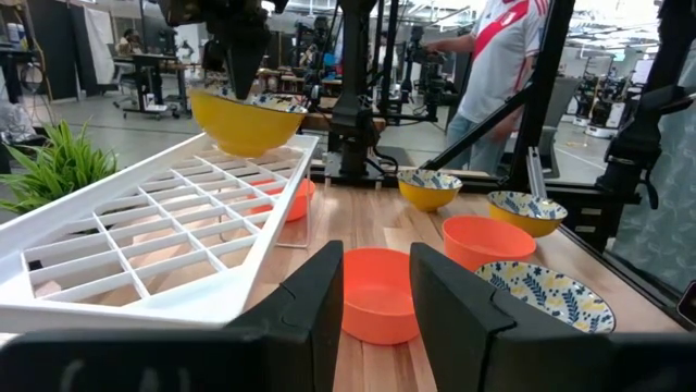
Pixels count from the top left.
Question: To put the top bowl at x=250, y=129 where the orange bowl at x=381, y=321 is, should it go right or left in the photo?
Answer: right

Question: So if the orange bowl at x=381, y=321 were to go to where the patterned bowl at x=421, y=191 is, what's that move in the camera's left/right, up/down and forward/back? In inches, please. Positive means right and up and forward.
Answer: (3.8, 4.8, 12.2)

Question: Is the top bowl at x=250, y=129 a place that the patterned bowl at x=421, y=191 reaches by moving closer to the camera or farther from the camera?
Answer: closer

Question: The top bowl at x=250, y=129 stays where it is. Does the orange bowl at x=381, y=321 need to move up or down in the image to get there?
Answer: up

